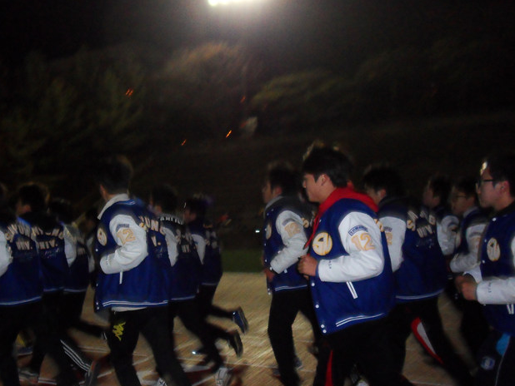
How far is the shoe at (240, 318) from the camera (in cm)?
555.0
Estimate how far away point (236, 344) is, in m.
5.350
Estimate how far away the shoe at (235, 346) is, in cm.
540.0
